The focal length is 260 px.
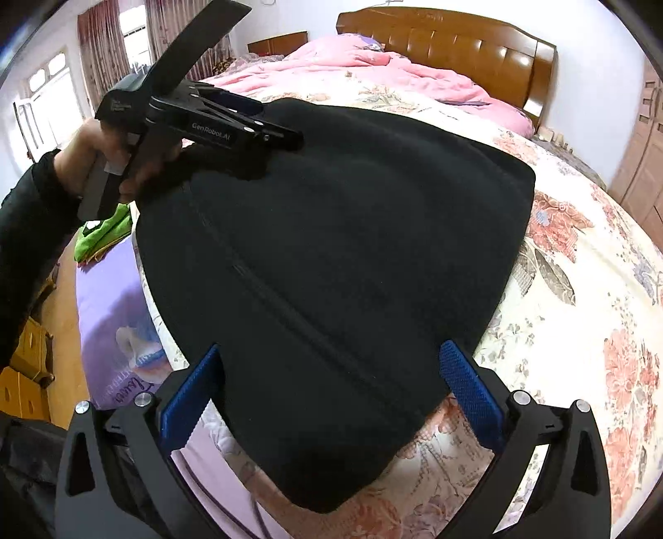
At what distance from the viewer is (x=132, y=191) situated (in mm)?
165

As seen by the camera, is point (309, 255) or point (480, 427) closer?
point (480, 427)

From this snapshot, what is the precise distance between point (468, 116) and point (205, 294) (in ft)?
1.560

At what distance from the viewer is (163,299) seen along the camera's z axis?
0.133 meters

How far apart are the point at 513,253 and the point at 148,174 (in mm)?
286

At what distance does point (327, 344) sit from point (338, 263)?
39 mm

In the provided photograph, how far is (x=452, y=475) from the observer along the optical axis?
8.8 cm

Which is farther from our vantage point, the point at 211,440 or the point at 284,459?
the point at 211,440

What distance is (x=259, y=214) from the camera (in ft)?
0.454

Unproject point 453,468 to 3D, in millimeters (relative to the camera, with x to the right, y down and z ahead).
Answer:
(58, 93, 90)

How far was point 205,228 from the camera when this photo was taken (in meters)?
0.137

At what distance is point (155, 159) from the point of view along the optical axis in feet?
0.525

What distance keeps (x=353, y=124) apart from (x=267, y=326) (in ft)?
0.522

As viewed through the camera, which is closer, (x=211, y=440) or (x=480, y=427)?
(x=480, y=427)

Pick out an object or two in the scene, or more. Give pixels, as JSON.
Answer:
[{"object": "bed", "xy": [580, 290]}]

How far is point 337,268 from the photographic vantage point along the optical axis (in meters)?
0.120

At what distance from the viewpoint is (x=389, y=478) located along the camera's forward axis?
0.304ft

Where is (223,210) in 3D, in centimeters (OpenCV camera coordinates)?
(-6.7, -4.1, 14.2)
